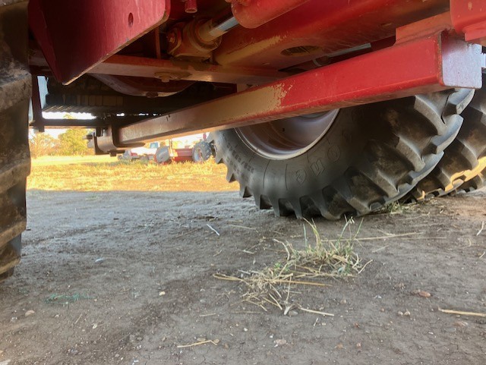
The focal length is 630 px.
depth to the dark tractor tire at (342, 155):
3.72 meters.
distance between the dark tractor tire at (342, 155) and the wheel hub at (287, 135):
0.85 meters.
